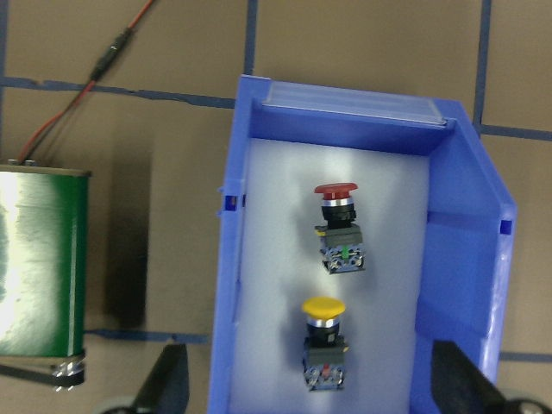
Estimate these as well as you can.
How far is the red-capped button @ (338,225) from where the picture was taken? about 37.1 cm
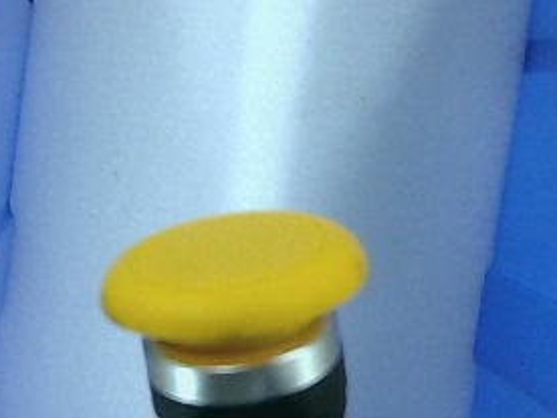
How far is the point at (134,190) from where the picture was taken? about 32.2 cm
